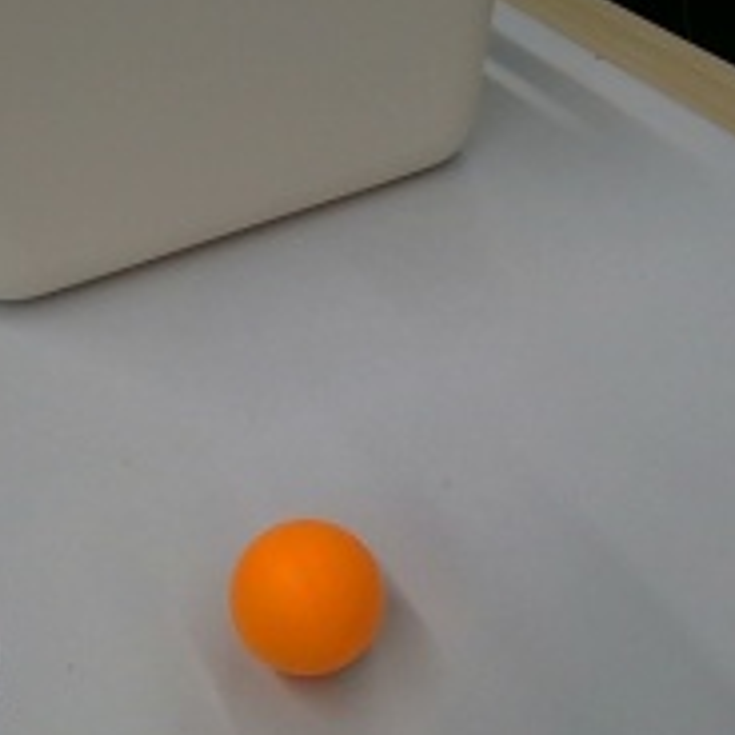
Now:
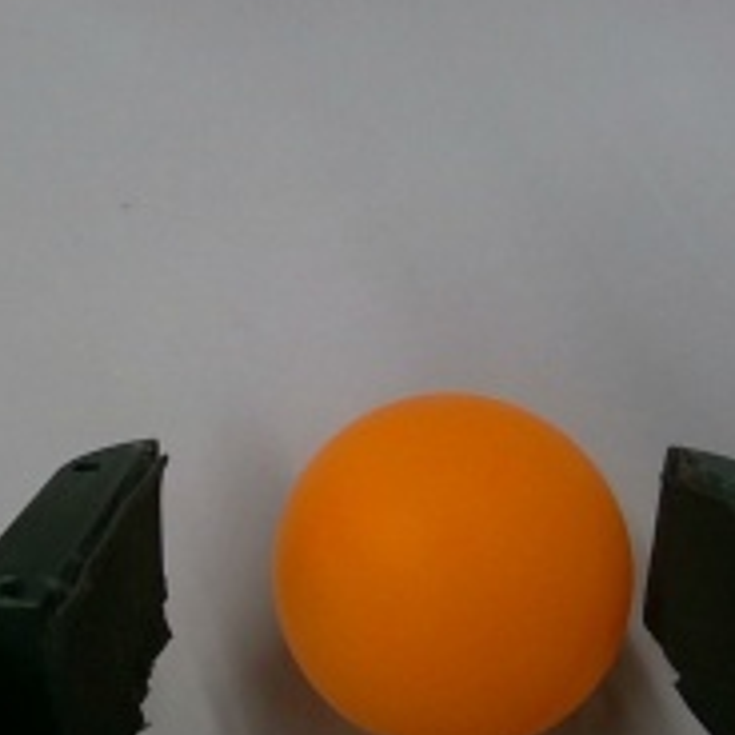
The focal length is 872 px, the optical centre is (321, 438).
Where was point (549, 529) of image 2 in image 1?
[338, 556]
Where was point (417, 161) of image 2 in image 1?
[279, 425]
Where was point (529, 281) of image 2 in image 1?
[340, 478]
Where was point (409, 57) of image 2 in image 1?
[271, 374]
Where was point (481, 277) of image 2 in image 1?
[316, 479]
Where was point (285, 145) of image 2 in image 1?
[210, 423]
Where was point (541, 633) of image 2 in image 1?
[340, 597]
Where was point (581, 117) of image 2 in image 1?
[361, 398]
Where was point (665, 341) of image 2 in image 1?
[408, 500]
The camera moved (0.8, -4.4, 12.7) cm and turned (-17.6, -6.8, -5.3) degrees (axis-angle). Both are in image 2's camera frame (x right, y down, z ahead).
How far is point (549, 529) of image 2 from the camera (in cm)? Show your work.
In image 1: (338, 556)
Lens distortion: small
Corrected for the turn = (338, 556) rotated by (17.6, 6.8, 5.3) degrees = (445, 292)
Disparity in y = 292 − 529 = -237 px
Pixels from centre = 292 − 438 = -146 px
Depth = (focal length × move down − pixels from centre × move ahead) / disparity = (872 × (-4.4) − (-146) × 12.7) / (-237) = (-3836.8 − (-1854.2)) / (-237) = -1982.6 / (-237) = 8.4 cm
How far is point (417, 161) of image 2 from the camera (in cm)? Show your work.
In image 1: (279, 425)
Lens distortion: small
Corrected for the turn = (279, 425) rotated by (17.6, 6.8, 5.3) degrees = (398, 148)
Disparity in x = 398 − 417 = -19 px
Pixels from centre = 398 − 321 = 77 px
Depth = (focal length × move right − pixels from centre × move ahead) / disparity = (872 × 0.8 − 77 × 12.7) / (-19) = (697.6 − 977.9) / (-19) = -280.3 / (-19) = 14.8 cm
